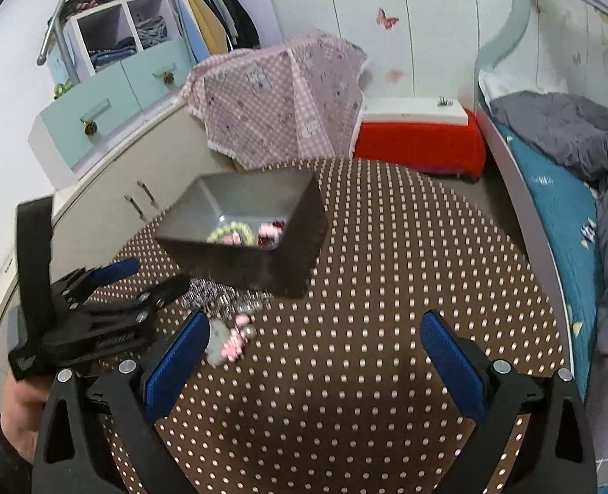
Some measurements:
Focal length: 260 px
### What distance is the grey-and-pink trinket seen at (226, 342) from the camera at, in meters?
Estimated at 0.198 meters.

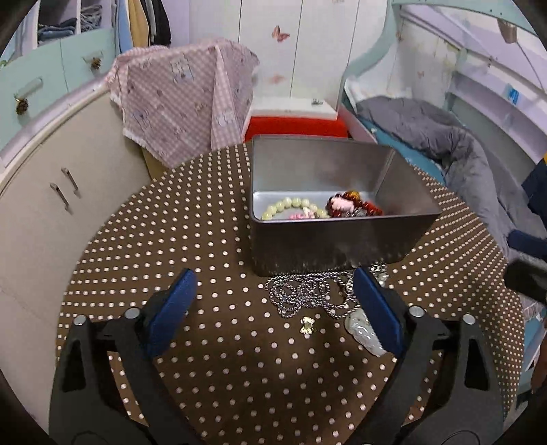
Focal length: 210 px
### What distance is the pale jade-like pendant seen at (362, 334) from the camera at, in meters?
Estimated at 0.124 meters.

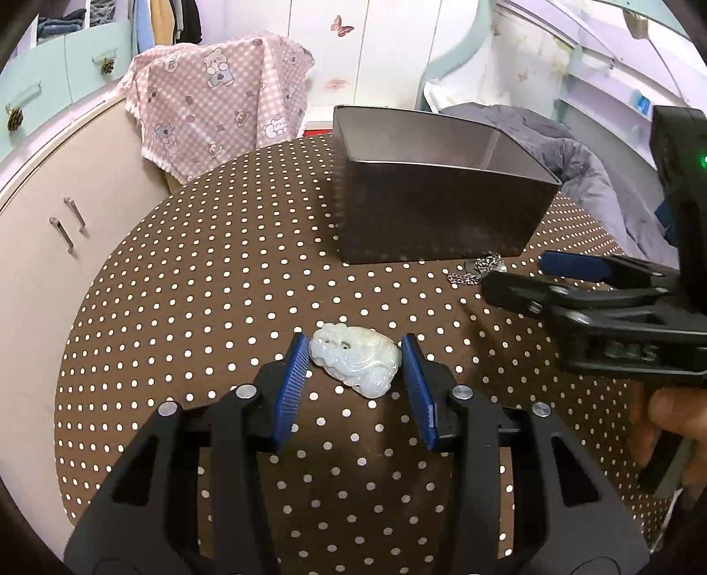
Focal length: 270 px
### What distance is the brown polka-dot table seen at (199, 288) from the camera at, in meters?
Estimated at 0.142 meters.

